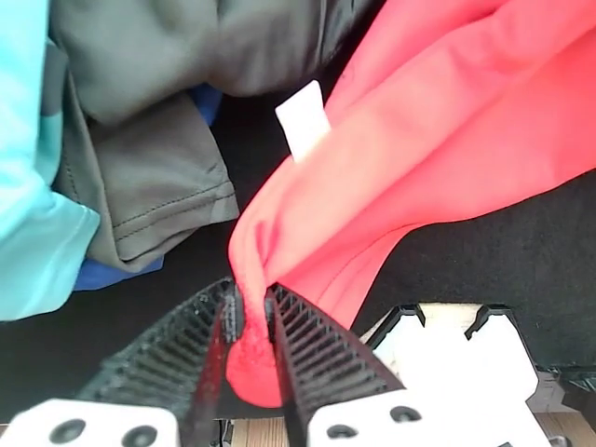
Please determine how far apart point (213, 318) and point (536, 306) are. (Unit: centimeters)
~24.0 cm
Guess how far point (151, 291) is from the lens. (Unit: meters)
0.262 m, roughly.
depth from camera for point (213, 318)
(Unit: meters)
Maybe 0.110 m.
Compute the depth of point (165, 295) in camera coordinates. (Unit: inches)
10.3 in from the camera.
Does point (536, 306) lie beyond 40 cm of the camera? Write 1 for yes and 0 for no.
0
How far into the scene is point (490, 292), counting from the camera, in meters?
About 0.265 m from the camera.
